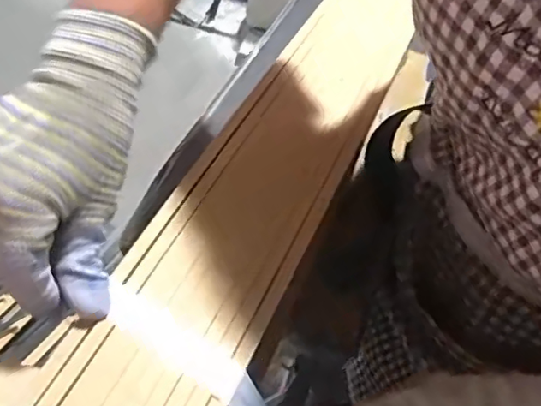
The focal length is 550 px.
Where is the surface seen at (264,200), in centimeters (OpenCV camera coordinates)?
(-0.5, -0.2, 34.4)

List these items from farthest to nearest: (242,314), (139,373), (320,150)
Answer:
(320,150)
(242,314)
(139,373)

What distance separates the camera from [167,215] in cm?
31.9

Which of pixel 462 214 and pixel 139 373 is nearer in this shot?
pixel 139 373

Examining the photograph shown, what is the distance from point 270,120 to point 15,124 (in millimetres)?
180

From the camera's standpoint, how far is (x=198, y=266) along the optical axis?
300 millimetres

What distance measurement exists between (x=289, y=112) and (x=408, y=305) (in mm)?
167

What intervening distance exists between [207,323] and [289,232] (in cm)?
7.8

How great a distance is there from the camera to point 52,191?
237 mm

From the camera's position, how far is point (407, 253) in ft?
1.47

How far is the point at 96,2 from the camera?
275mm

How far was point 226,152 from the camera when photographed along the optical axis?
1.168 ft

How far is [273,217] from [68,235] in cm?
12.4

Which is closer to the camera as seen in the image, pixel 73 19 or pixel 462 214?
pixel 73 19

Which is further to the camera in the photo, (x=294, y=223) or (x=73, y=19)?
(x=294, y=223)

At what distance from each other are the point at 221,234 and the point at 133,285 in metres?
0.06

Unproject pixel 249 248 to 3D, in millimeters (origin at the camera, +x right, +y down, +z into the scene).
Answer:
(-13, 26, 316)

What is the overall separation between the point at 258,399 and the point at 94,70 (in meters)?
0.18

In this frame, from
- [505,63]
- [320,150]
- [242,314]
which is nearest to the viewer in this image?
[505,63]

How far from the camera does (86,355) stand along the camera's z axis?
0.26m

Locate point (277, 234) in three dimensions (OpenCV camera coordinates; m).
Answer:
(0.003, 0.018, 0.327)

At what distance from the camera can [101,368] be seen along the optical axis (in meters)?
0.26

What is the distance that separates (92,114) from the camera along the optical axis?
10.05 inches
